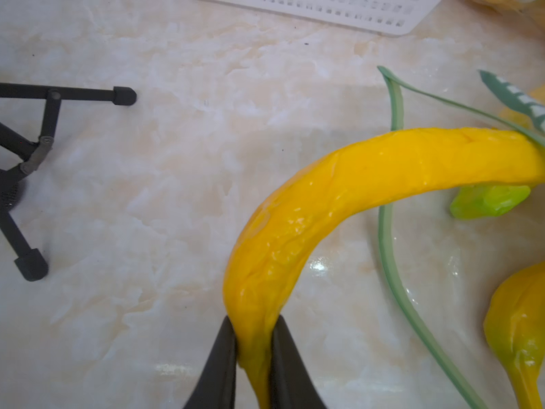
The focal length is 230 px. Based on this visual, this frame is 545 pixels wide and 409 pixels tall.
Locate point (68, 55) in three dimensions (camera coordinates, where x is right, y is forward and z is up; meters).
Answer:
(-0.235, 0.241, 0.161)

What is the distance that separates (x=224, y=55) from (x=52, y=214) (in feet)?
0.733

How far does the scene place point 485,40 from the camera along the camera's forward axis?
0.263m

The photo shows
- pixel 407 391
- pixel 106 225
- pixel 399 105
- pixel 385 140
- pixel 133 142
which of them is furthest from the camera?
pixel 399 105

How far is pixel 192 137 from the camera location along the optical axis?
0.706 feet

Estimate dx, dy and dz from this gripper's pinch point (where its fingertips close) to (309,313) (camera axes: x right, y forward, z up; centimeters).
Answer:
(3.4, 7.8, -2.7)

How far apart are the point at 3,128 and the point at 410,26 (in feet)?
1.232

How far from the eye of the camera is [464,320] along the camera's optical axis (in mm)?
179

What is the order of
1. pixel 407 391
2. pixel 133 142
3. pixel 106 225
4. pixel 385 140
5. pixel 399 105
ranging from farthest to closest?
1. pixel 399 105
2. pixel 133 142
3. pixel 106 225
4. pixel 407 391
5. pixel 385 140

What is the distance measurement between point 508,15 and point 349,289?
0.344 meters

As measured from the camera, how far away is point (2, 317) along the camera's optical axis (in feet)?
0.531

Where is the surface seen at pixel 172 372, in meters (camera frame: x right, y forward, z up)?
(-0.070, 0.159, -0.110)

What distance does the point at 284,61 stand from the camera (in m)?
0.246

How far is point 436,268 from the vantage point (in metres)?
0.189

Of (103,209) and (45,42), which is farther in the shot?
(45,42)

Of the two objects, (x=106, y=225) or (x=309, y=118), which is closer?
(x=106, y=225)

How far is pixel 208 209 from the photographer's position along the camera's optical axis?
0.195 metres

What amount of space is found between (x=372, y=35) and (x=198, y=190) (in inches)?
9.74

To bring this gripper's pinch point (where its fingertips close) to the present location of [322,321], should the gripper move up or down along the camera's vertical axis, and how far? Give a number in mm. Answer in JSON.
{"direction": "down", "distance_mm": 32}

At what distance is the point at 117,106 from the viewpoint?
22.3 cm

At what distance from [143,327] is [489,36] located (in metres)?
0.430

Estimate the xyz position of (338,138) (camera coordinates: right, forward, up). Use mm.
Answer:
(61, 220, 58)

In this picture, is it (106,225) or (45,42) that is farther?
(45,42)

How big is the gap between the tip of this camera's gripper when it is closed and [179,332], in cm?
10.1

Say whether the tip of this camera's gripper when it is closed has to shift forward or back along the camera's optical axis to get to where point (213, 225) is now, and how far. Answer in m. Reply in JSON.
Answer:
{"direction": "forward", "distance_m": 0.095}

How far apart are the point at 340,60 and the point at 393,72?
55mm

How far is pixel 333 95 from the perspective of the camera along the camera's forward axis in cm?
23.5
